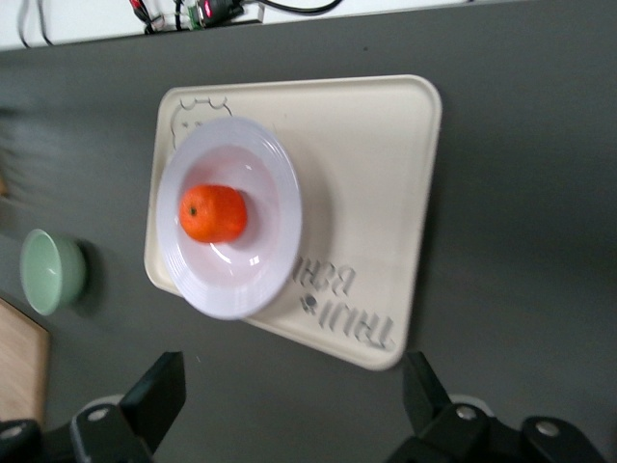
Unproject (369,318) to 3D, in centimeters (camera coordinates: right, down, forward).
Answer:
(5.5, 8.0, 34.9)

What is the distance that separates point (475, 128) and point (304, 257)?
0.200 metres

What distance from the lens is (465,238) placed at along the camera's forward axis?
309 mm

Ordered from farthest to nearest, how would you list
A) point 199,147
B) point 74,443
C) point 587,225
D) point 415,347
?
point 199,147
point 415,347
point 587,225
point 74,443

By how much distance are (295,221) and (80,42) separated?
1.804 feet

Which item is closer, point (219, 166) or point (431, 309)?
point (431, 309)

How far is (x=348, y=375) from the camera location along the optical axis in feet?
1.200

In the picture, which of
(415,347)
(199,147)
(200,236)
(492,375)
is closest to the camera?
(492,375)

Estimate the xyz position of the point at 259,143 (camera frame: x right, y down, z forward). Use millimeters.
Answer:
(-55, -96, 402)

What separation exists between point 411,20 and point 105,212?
1.691 ft

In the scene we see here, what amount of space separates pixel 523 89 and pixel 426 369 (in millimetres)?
255

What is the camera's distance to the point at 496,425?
0.104 meters

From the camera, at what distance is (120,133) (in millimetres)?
568

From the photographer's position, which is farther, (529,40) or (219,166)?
(219,166)

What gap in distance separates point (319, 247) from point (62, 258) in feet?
1.430

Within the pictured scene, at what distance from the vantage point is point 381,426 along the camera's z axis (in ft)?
1.141

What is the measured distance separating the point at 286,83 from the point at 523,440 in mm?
379

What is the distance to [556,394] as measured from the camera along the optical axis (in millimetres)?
275

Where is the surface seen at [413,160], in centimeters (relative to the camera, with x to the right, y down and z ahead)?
(9.0, -6.4, 32.8)

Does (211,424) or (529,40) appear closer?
(529,40)

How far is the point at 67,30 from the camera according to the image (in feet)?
2.160

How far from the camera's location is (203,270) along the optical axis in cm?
44.8

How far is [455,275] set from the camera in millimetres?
313
